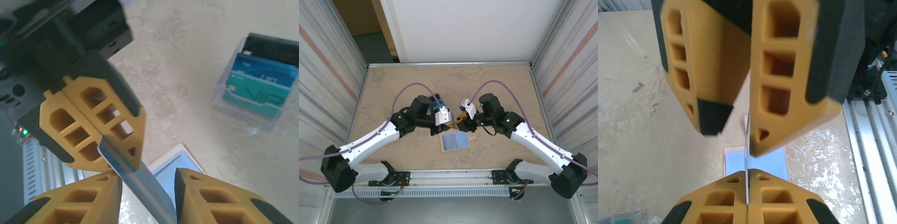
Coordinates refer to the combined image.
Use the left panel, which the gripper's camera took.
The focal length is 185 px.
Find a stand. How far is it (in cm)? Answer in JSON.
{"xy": [254, 93], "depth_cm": 29.4}
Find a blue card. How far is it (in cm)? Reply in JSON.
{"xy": [140, 184], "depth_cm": 9.7}
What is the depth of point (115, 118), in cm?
9.5
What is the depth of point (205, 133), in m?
0.32
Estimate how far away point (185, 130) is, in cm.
33.6
